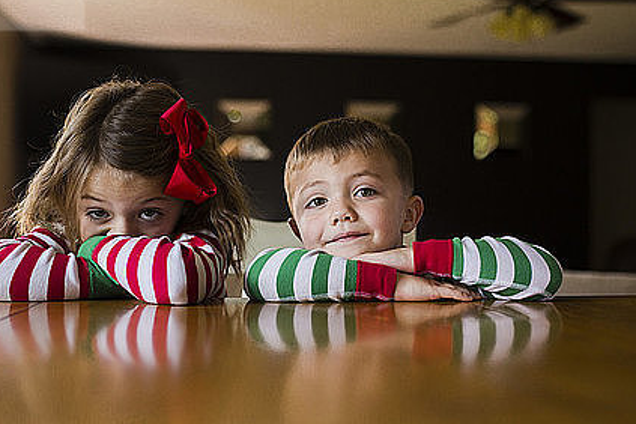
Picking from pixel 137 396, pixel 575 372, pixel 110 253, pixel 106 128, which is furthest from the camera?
pixel 106 128

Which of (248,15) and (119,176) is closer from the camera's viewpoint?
(119,176)

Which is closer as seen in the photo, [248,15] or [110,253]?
[110,253]

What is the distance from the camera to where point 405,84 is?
5795mm

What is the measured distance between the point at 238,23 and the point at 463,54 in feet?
6.31

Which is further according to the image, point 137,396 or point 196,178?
point 196,178

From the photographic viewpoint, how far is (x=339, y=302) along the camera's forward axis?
0.69m

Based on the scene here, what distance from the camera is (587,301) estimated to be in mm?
673

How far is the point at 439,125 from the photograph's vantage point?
19.1 feet

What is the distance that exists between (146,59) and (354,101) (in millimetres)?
1628

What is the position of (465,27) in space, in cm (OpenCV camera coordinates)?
(105, -132, 522)

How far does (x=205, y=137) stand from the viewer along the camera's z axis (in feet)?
3.04

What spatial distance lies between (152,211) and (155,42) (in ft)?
15.6

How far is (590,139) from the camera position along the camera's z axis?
20.0 ft

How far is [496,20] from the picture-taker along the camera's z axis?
12.0ft

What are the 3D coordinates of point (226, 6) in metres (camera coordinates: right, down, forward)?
(-0.58, -1.31, 4.64)

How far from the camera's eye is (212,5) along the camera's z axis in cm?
460

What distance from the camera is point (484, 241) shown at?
2.60 feet

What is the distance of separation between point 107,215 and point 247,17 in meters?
4.20

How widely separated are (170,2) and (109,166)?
3.91 m

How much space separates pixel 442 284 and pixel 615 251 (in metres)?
5.90

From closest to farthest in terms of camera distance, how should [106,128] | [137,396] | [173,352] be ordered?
[137,396], [173,352], [106,128]

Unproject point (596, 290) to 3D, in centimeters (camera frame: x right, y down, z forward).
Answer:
(70, 20, 183)
